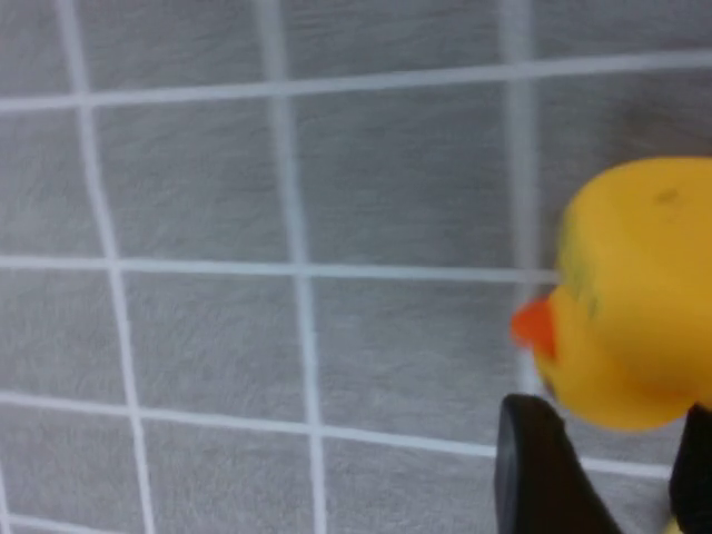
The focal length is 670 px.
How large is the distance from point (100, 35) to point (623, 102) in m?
0.12

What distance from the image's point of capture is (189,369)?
18.0 centimetres

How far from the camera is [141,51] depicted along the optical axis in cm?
16.5

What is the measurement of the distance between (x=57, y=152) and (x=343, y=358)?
3.63 inches

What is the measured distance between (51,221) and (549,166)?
0.422 ft

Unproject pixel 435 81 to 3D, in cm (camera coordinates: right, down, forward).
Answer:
(1.8, -4.2, 14.7)

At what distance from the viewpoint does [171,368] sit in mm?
181

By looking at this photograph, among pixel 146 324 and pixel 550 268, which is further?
pixel 146 324

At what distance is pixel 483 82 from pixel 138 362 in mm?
116

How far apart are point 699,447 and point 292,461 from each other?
10.2cm

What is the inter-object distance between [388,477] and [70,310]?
9.8 cm

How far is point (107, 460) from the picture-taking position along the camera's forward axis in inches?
7.87

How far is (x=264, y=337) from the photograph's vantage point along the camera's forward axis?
171 millimetres

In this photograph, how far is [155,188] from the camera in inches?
6.73

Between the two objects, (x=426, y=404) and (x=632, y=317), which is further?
(x=426, y=404)

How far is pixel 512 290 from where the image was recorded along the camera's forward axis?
0.15 metres

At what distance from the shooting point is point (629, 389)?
12.0cm

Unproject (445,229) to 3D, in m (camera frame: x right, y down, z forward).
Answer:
(0.021, -0.010, 0.153)

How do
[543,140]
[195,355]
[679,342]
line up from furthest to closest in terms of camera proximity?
[195,355], [543,140], [679,342]

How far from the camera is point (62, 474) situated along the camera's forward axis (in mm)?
207

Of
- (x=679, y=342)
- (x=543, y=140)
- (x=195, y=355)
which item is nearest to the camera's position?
(x=679, y=342)

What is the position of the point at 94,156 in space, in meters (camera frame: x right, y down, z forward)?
(-0.066, -0.031, 0.174)

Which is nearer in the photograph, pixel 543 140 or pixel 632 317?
pixel 632 317
